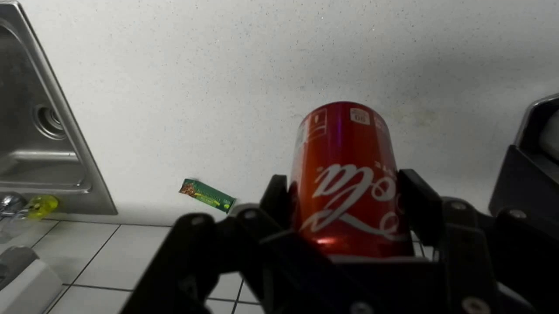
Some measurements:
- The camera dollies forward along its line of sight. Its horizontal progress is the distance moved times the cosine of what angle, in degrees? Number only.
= 56
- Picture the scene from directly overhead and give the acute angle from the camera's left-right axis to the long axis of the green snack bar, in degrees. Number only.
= 23
